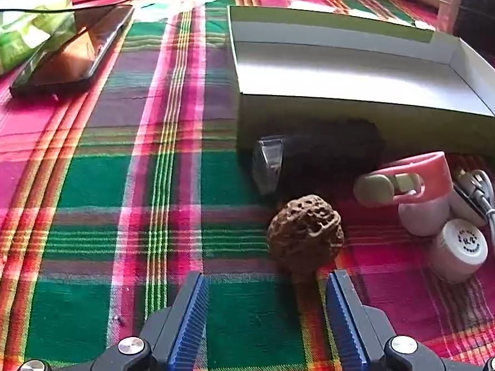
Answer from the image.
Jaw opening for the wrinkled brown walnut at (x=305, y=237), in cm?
3.0
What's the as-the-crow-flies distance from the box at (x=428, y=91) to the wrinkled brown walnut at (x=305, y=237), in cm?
21.3
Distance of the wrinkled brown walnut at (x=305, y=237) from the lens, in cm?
12.8
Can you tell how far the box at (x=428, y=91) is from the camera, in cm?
26.4
